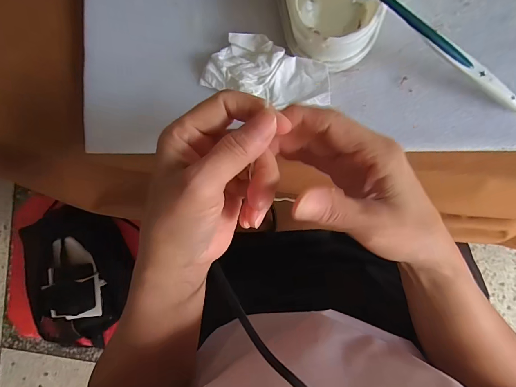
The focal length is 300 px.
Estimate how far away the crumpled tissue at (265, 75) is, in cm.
26.7
